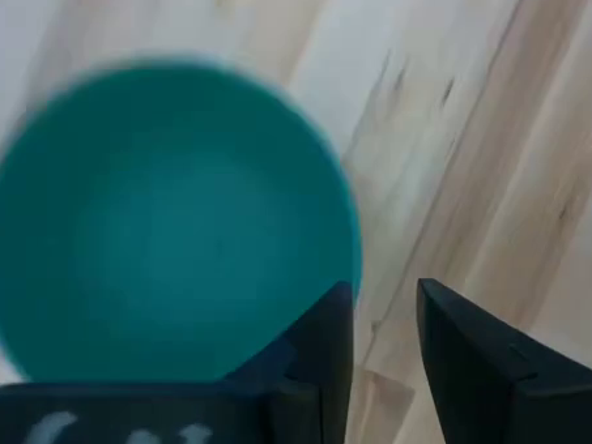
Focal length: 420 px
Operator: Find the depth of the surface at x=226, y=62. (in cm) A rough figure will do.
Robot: 24 cm, roughly.
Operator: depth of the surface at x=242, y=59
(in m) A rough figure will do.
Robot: 0.24 m.
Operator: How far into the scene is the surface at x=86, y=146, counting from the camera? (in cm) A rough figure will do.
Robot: Looks like 19 cm.
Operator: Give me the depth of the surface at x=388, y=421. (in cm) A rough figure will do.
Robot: I'd say 23 cm.
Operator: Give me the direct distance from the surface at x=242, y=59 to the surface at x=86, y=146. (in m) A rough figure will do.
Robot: Looks like 0.10 m.
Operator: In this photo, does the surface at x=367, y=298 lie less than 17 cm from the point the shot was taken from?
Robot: No.
